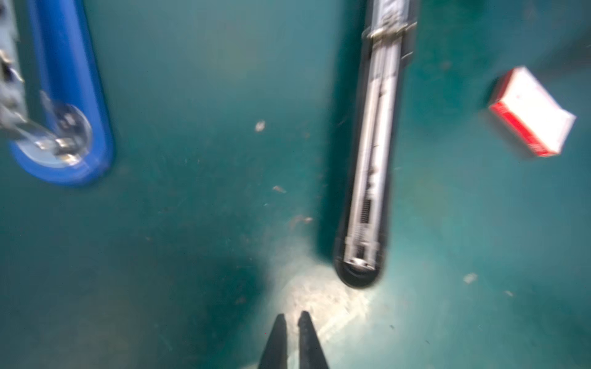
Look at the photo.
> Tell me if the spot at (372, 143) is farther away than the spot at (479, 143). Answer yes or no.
no
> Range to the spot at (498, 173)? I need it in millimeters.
~173 millimeters
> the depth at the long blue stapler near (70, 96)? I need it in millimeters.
~101 millimeters
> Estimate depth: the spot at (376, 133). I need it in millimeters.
~129 millimeters
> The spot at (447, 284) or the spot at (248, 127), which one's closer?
the spot at (248, 127)
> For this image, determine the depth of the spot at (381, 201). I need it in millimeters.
~126 millimeters
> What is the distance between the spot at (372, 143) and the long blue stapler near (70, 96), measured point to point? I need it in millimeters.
~162 millimeters
